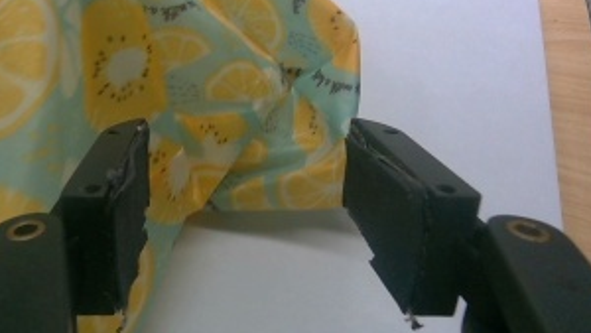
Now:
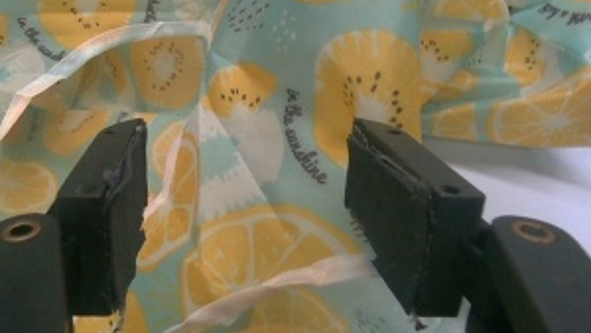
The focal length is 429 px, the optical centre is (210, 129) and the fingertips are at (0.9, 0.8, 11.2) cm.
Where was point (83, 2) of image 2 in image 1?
out of view
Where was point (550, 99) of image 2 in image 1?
[321, 171]
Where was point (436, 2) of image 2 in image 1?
[205, 88]
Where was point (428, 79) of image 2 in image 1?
[212, 163]
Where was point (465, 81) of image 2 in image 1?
[258, 153]
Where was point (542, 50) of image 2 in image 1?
[318, 116]
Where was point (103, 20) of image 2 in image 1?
out of view
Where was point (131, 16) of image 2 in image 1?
out of view
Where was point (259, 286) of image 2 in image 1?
out of view
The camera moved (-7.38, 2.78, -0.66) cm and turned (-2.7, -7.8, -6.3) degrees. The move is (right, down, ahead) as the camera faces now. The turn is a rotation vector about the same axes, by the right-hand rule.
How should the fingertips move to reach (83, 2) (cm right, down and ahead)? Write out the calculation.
Same point in image 1: out of view, so can't triangulate
Depth by eye ≈ 19.7 cm
Right of the camera = (x - centre x) * depth / focal length = (83 - 210) * 19.7 / 429 = -5.8 cm
Down from the camera = (y - centre y) * depth / focal length = (2 - 129) * 19.7 / 429 = -5.8 cm
From the fingertips = (right, down, depth) - fingertips = (-5.8, -5.8, 19.7) - (0.9, 0.8, 11.2) = (-6.7, -6.6, 8.5) cm
Between the fingers? no
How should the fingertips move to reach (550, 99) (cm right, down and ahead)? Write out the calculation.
Same point in image 1: (321, 171)
Lens distortion: small
Without the rotation = (321, 171) rotated by (2.7, 7.8, 6.3) degrees = (381, 168)
Parallax in x = 381 - 550 = -169 px
Pixels from centre = 381 - 210 = 171 px
Depth = (focal length * move right - pixels from centre * move ahead) / parallax = (429 * (-7.38) - 171 * (-0.66)) / (-169) = (-3166.02 - (-112.86)) / (-169) = -3053.16 / (-169) = 18.1 cm
Right of the camera ≈ 14.5 cm
Down from the camera ≈ -1.3 cm
From the fingertips = (right, down, depth) - fingertips = (14.5, -1.3, 18.1) - (0.9, 0.8, 11.2) = (13.6, -2.1, 6.9) cm
Between the fingers? no
